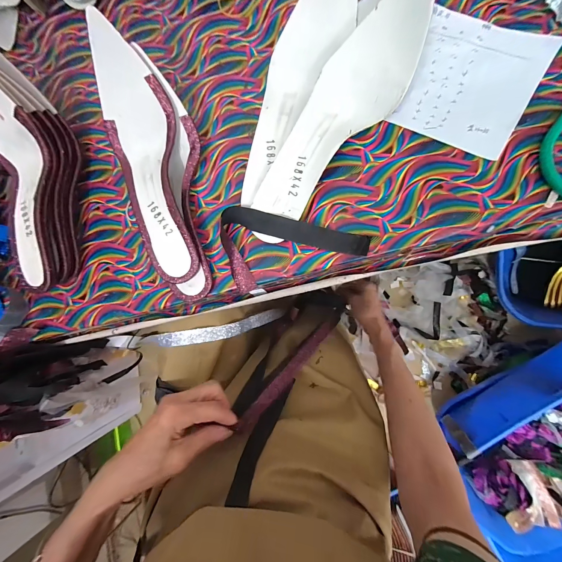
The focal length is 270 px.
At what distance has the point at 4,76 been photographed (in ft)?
1.00

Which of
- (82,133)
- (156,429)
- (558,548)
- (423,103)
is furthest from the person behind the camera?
(558,548)

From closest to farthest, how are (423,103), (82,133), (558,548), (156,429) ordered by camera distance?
1. (156,429)
2. (423,103)
3. (82,133)
4. (558,548)

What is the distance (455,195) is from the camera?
28.1 cm

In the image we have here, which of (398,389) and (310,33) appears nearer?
(310,33)

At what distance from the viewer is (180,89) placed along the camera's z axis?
340 mm

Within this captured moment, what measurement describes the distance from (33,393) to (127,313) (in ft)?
0.79

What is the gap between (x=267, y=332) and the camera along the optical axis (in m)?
0.48

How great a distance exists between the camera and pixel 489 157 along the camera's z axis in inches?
11.05

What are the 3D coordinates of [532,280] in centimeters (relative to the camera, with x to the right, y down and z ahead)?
(76.8, -0.2, 82.4)

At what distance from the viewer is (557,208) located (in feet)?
0.88

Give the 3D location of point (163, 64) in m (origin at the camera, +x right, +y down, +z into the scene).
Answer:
(-0.153, -0.281, 0.350)

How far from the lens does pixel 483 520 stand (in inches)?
30.28

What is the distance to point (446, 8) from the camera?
292 mm

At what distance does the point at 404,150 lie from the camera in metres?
0.29

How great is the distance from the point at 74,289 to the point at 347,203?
0.36 m

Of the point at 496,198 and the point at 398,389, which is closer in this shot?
the point at 496,198

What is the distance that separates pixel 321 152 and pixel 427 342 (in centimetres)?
85.1

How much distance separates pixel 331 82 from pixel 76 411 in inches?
32.98

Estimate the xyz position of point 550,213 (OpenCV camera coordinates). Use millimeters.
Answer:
(273, -69, 273)

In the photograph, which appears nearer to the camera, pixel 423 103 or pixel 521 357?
pixel 423 103

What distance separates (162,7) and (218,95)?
15.6 cm

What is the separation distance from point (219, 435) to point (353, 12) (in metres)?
0.45
